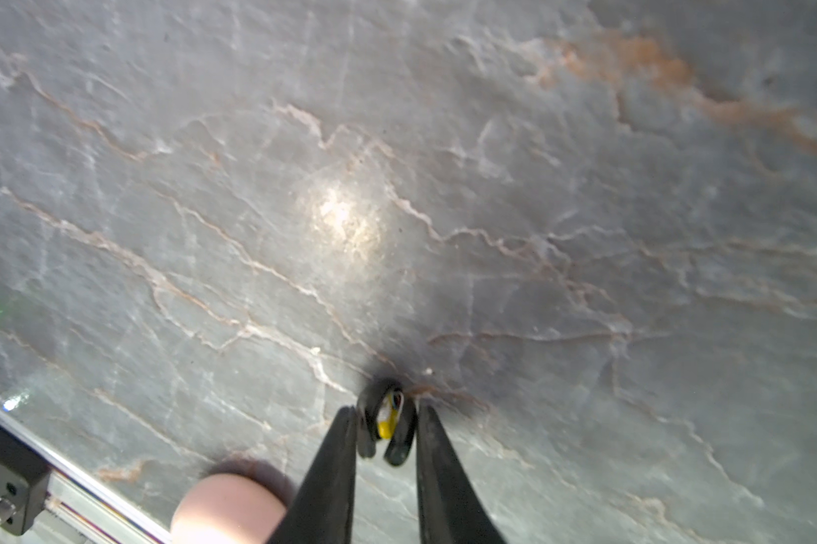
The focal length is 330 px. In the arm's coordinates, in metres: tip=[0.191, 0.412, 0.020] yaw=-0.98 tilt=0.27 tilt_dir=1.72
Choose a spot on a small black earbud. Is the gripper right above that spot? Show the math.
Small black earbud: pixel (387, 415)
Spot straight below the gripper: (381, 425)
Gap right in the image ≈ 0.002 m
Gap up in the image ≈ 0.003 m
Image right, in the arm's axes = (cos(yaw), sin(yaw)) = (cos(-0.98), sin(-0.98)) = (0.557, -0.830)
Image up, in the arm's axes = (-sin(yaw), cos(yaw)) = (0.830, 0.557)
Move = gap right * image right + gap up * image up = 0.002 * (0.557, -0.830) + 0.003 * (0.830, 0.557) = (0.004, 0.000) m
New position = tip + move = (0.191, 0.412) + (0.004, 0.000) = (0.195, 0.412) m
Distance to move = sqrt(0.004^2 + 0.000^2) = 0.004 m
Lined up (within 0.02 m)? 0.004 < 0.02, so yes
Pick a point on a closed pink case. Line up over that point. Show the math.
Closed pink case: pixel (229, 508)
Spot straight below the gripper: (381, 425)
Gap right in the image ≈ -0.054 m
Gap up in the image ≈ -0.045 m
Image right, in the arm's axes = (cos(yaw), sin(yaw)) = (cos(-0.98), sin(-0.98)) = (0.557, -0.830)
Image up, in the arm's axes = (-sin(yaw), cos(yaw)) = (0.830, 0.557)
Move = gap right * image right + gap up * image up = -0.054 * (0.557, -0.830) + (-0.045) * (0.830, 0.557) = (-0.067, 0.020) m
New position = tip + move = (0.191, 0.412) + (-0.067, 0.020) = (0.124, 0.432) m
Distance to move = sqrt((-0.067)^2 + 0.020^2) = 0.070 m
Lined up before the move (within 0.02 m)? 0.070 >= 0.02, so no
